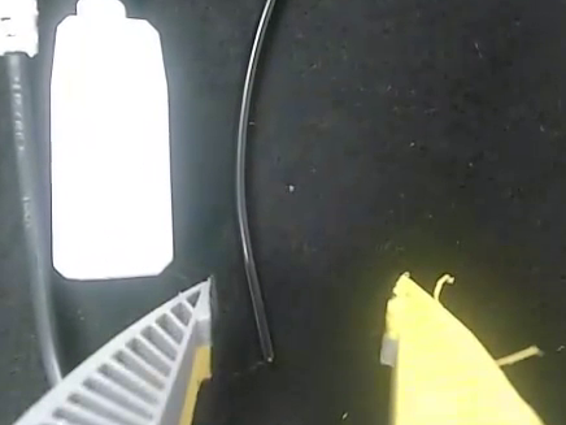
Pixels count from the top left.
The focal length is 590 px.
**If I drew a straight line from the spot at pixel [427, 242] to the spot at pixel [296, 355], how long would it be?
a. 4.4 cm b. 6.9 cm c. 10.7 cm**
a. 4.4 cm

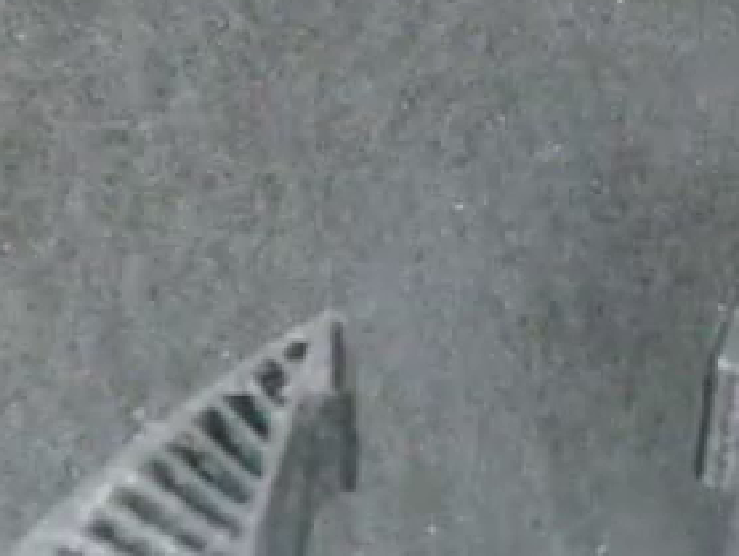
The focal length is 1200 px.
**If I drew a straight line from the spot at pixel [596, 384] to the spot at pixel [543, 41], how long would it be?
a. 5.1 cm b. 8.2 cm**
a. 5.1 cm

